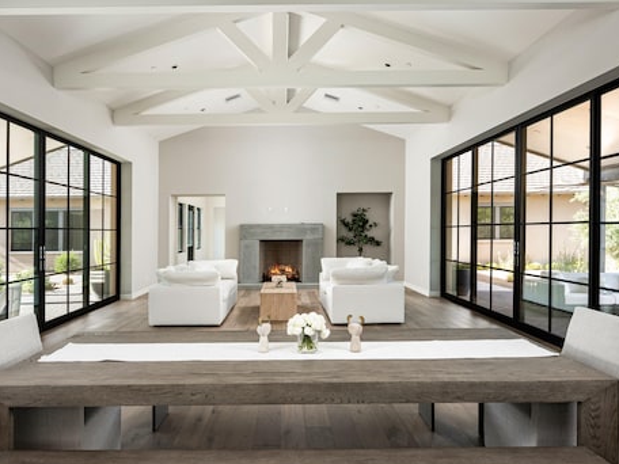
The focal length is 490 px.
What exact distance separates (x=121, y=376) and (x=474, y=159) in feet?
20.8

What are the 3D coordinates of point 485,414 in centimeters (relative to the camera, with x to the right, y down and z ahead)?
(90, 94, 262)

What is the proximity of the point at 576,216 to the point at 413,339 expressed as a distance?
9.65 ft

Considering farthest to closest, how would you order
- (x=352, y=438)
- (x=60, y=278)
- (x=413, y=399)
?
(x=60, y=278)
(x=352, y=438)
(x=413, y=399)

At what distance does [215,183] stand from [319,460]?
8810 millimetres

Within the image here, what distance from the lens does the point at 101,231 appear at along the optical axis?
7316mm

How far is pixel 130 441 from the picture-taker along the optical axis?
8.50 ft

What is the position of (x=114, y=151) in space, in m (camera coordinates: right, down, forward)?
(-2.98, -1.24, 7.26)

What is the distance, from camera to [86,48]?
501 centimetres

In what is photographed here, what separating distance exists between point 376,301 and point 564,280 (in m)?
1.99

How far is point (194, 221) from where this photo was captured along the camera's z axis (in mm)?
12733

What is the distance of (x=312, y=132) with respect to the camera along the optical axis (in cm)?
1023

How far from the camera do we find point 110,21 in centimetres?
461

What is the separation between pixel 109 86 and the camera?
5.28m

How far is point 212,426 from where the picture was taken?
281 centimetres

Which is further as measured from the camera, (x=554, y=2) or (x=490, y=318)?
(x=490, y=318)

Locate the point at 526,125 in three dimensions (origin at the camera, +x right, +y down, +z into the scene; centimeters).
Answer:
(246, -122, 570)

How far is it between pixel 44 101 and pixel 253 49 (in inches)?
91.0

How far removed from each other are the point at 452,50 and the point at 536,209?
1.97 metres

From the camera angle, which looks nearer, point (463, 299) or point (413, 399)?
point (413, 399)

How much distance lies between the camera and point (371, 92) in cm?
778

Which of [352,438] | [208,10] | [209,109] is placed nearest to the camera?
[352,438]

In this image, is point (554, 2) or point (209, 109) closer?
point (554, 2)
